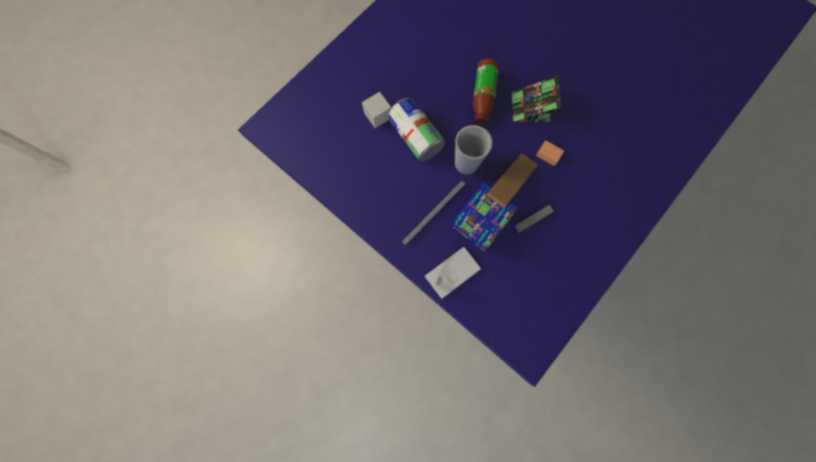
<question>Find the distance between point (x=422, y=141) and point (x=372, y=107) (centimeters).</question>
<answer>14</answer>
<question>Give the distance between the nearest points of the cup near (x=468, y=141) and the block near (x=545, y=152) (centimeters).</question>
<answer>13</answer>
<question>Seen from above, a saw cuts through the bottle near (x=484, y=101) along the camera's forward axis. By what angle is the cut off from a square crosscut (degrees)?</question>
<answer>81</answer>
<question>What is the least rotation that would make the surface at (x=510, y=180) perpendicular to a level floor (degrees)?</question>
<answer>66</answer>
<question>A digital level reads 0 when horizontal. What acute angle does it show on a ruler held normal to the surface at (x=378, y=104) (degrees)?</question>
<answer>90</answer>
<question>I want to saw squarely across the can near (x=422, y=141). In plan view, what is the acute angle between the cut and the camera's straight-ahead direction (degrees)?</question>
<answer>56</answer>
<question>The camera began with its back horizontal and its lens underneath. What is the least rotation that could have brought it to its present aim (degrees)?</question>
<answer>14</answer>
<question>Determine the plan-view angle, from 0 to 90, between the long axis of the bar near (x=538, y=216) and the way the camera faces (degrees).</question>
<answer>59</answer>
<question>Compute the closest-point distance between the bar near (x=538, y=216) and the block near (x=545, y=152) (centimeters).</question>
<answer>10</answer>
